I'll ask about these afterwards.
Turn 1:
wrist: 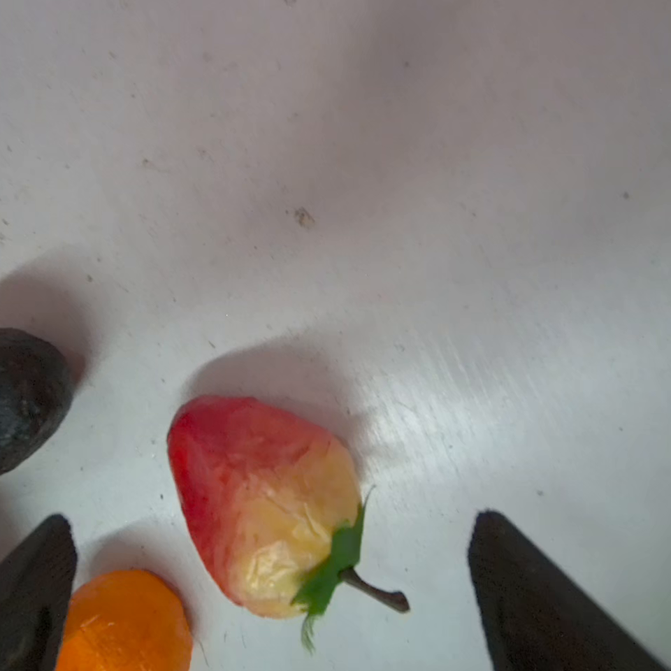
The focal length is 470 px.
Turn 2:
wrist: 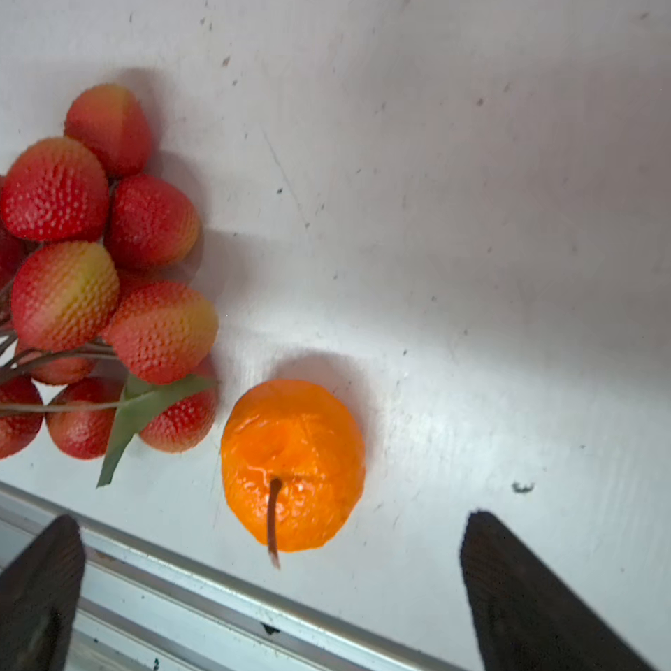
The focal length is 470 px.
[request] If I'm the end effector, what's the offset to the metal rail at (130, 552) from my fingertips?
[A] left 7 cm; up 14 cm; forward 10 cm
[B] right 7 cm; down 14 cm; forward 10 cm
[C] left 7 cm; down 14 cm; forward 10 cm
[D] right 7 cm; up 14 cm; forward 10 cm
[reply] C
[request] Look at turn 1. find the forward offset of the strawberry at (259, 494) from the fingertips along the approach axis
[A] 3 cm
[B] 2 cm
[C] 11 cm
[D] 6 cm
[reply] A
